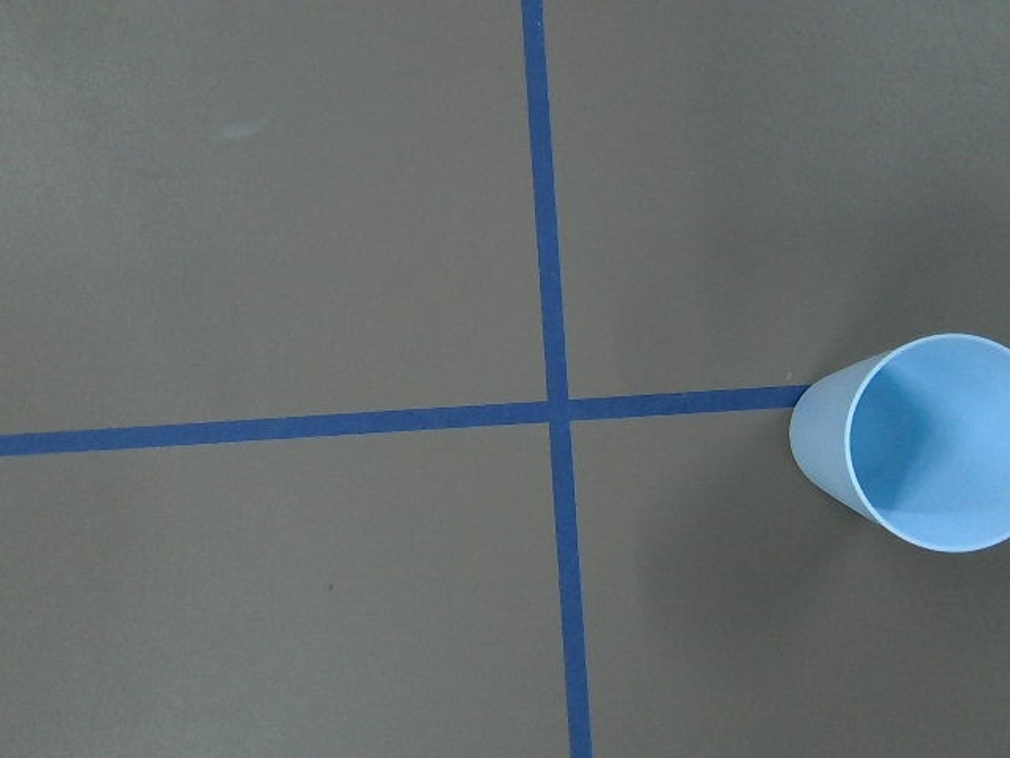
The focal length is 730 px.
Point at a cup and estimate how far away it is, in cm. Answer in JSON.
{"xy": [900, 435], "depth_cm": 33.2}
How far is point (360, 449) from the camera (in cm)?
34.2
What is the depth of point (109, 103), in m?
0.35
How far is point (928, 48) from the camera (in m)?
0.34
